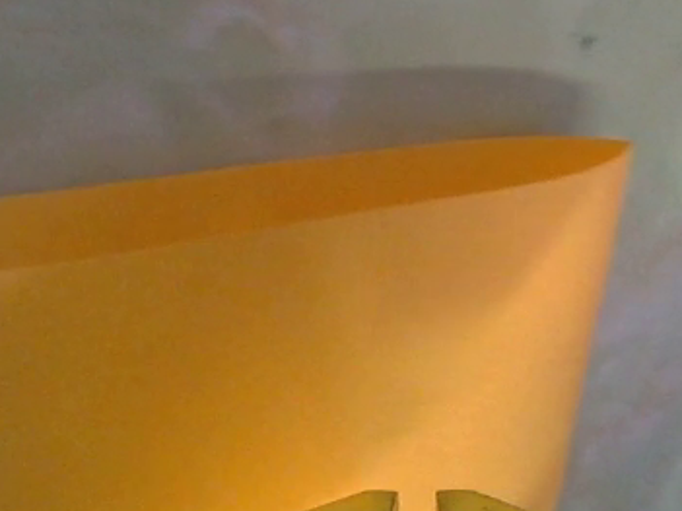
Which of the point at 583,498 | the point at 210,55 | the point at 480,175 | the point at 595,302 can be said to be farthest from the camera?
the point at 583,498

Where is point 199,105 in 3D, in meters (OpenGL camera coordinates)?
(-0.016, 0.017, -0.088)

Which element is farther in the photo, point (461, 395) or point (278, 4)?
point (461, 395)

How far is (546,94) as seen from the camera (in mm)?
117

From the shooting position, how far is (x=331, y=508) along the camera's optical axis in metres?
0.085

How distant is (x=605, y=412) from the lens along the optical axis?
161 mm

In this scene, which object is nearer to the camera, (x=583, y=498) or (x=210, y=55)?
(x=210, y=55)

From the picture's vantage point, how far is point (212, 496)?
103 mm

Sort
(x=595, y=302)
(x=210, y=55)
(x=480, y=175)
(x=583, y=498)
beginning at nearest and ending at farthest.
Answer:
(x=210, y=55), (x=480, y=175), (x=595, y=302), (x=583, y=498)

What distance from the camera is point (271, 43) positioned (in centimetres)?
9.0

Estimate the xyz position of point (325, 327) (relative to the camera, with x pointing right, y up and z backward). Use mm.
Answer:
(-2, -9, -101)

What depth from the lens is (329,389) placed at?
0.346ft

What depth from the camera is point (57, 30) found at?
0.077 m

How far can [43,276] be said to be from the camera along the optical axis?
0.082 metres

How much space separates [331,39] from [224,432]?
0.051 m

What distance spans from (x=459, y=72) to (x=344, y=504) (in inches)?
2.35

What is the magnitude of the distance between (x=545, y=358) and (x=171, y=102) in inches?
2.99

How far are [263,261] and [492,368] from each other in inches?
1.83

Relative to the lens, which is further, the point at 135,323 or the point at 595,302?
the point at 595,302

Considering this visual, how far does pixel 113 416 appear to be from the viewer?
92 millimetres

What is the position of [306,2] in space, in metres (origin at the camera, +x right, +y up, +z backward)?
(-0.004, 0.030, -0.090)

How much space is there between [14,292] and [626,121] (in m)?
0.101

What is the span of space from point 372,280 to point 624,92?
6.1 cm
